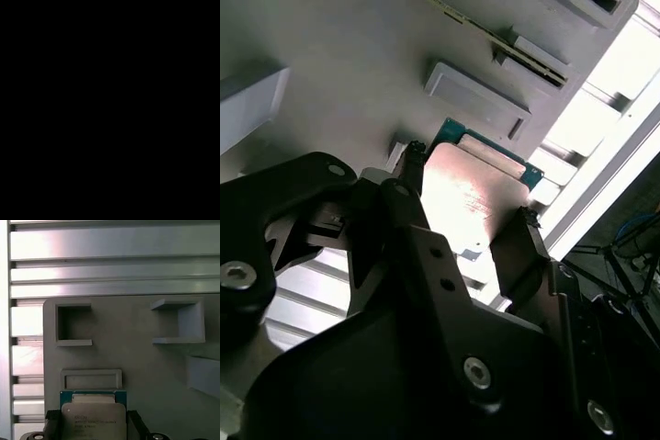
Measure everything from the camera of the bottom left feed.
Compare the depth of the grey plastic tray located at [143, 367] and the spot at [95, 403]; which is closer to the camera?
The spot at [95, 403] is closest.

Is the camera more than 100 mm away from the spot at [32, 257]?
yes

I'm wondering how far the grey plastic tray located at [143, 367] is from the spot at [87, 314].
Estimated: 77 mm.

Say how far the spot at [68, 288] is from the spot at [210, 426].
It's about 198 mm.

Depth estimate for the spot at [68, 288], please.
The camera is 234 mm from the spot at [68, 288].

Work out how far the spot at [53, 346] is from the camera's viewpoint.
It's roughly 223 mm from the lens.

